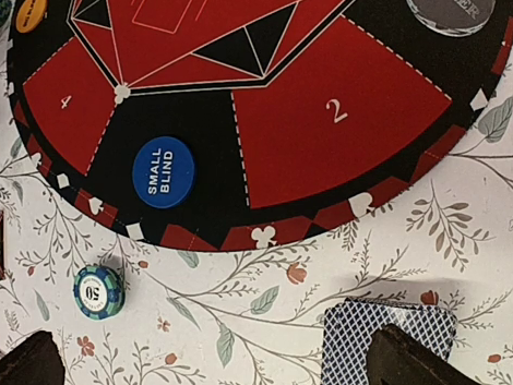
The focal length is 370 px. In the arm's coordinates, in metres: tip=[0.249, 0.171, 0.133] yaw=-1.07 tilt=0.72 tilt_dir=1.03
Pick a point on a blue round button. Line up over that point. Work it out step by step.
Blue round button: at (163, 166)
Spot straight below the gripper: (302, 283)
Gap right in the image ~ -0.088 m
Gap up in the image ~ 0.077 m
Image right, in the arm's axes = (cos(yaw), sin(yaw)) = (cos(-1.07), sin(-1.07)) = (0.480, -0.877)
Image up, in the arm's axes = (-sin(yaw), cos(yaw)) = (0.877, 0.480)
Move = gap right * image right + gap up * image up = -0.088 * (0.480, -0.877) + 0.077 * (0.877, 0.480) = (0.025, 0.114) m
New position = tip + move = (0.249, 0.171) + (0.025, 0.114) = (0.274, 0.285) m
Distance to move = sqrt(0.025**2 + 0.114**2) = 0.117 m
Lined up before the move (within 0.02 m)? 0.117 >= 0.02, so no
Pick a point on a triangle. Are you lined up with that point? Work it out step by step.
Triangle: at (265, 32)
Spot straight below the gripper: (302, 283)
Gap right in the image ~ -0.013 m
Gap up in the image ~ 0.160 m
Image right, in the arm's axes = (cos(yaw), sin(yaw)) = (cos(-1.07), sin(-1.07)) = (0.480, -0.877)
Image up, in the arm's axes = (-sin(yaw), cos(yaw)) = (0.877, 0.480)
Move = gap right * image right + gap up * image up = -0.013 * (0.480, -0.877) + 0.160 * (0.877, 0.480) = (0.134, 0.088) m
New position = tip + move = (0.249, 0.171) + (0.134, 0.088) = (0.383, 0.259) m
Distance to move = sqrt(0.134**2 + 0.088**2) = 0.160 m
Lined up (within 0.02 m)? 0.160 >= 0.02, so no
